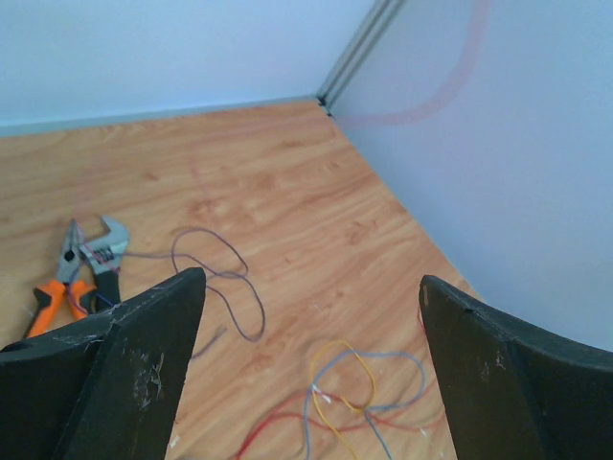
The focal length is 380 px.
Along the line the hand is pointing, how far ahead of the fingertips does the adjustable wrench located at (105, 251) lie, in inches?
About 5.3 in.

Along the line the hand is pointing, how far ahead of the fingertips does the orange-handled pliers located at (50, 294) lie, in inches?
About 2.8 in.

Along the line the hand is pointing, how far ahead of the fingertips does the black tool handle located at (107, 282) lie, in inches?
About 4.1 in.

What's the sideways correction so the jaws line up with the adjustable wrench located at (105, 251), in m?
0.204 m left.

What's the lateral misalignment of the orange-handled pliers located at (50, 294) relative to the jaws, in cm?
21.9 cm left.

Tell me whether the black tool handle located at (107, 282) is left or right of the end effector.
Left.

